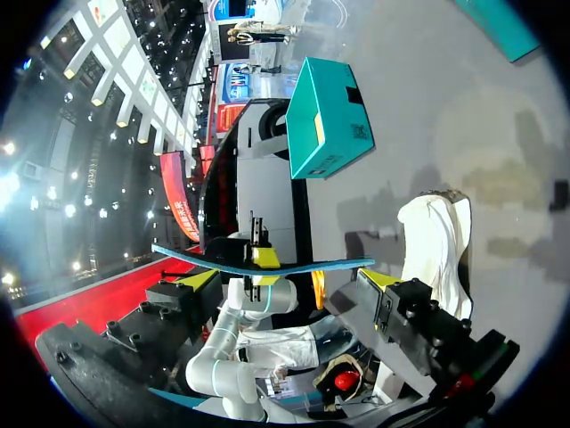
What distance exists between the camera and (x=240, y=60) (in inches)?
219.95

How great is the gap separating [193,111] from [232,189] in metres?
6.532

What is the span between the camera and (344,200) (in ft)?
2.053

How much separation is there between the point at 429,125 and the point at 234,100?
814.6cm

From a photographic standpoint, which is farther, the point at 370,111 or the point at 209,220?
the point at 209,220

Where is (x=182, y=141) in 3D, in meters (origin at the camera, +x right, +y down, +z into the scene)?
(-4.331, -2.664, 6.621)

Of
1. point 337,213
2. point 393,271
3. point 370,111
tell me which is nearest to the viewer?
point 393,271

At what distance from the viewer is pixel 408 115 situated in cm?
29.2

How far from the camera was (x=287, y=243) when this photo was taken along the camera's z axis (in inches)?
105.26

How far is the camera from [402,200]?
0.353m

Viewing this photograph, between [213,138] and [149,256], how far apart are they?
16.904 feet

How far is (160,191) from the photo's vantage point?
618.7cm

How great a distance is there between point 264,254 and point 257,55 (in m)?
7.368

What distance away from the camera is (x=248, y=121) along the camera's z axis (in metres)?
2.742

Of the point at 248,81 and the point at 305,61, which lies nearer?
the point at 305,61

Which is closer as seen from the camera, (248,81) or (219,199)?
(219,199)

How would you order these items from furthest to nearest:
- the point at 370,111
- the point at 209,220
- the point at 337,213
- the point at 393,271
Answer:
the point at 209,220 → the point at 337,213 → the point at 370,111 → the point at 393,271

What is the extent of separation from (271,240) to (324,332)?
159.9 centimetres

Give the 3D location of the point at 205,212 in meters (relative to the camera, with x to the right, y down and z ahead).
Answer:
(-1.172, 0.096, 2.534)

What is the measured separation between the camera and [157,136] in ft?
19.079

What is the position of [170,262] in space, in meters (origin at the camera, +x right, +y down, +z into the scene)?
(-4.444, 2.159, 5.994)

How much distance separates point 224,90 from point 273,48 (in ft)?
9.730

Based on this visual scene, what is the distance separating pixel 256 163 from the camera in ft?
8.845
